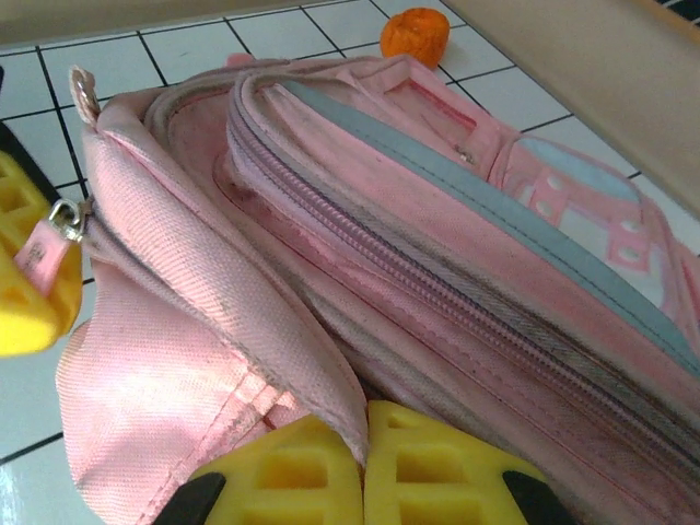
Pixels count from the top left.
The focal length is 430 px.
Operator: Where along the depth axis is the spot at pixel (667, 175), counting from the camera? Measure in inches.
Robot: Along the camera's viewing axis, the spot at pixel (667, 175) is 17.8in out.
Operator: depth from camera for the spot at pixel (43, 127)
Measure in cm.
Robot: From the viewpoint of this photo, the spot at pixel (43, 127) is 38.3cm away.
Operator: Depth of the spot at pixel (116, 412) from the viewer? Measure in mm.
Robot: Looking through the camera, the spot at pixel (116, 412) is about 103mm away.
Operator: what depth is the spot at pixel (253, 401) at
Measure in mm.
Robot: The range from the camera to the spot at pixel (253, 401) is 92mm.
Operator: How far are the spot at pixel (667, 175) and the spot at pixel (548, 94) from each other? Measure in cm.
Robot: As the crow flies, the spot at pixel (667, 175) to the spot at pixel (548, 94) is 15.7cm.
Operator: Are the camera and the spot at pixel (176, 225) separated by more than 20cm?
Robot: No
